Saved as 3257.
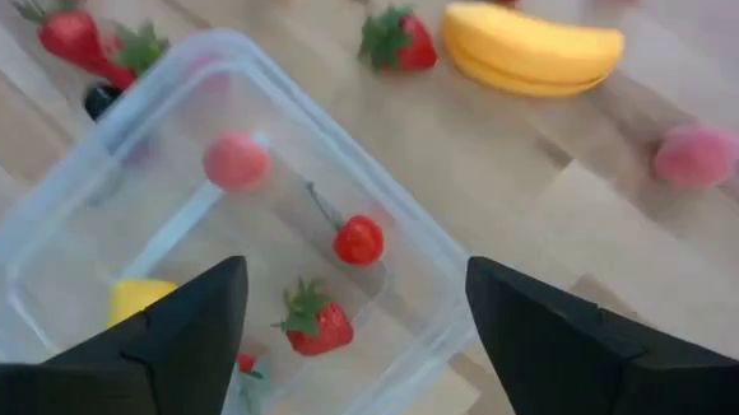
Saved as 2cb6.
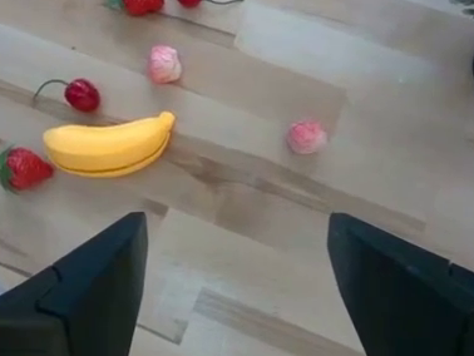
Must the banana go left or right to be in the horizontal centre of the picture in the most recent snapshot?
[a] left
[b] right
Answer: [b] right
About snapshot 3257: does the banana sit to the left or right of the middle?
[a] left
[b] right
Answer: [b] right
